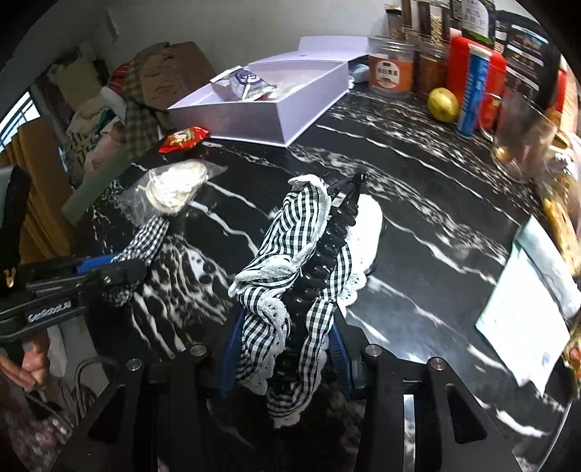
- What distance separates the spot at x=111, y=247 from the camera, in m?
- Approximately 0.208 m.
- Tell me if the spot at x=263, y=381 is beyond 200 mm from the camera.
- No
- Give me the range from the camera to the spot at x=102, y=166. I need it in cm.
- About 72.6 cm from the camera.
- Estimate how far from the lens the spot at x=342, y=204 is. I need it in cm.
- About 11.2 cm.
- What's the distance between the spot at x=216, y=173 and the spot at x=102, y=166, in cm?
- About 96.6 cm.
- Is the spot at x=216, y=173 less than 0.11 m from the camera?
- No
